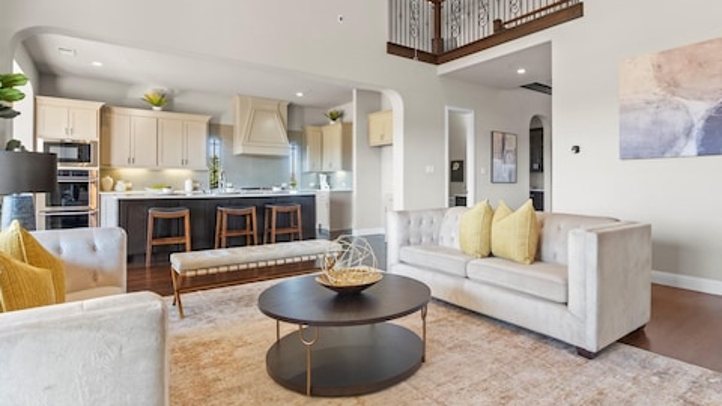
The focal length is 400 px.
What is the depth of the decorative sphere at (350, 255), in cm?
253.8
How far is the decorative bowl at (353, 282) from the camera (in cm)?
239.2
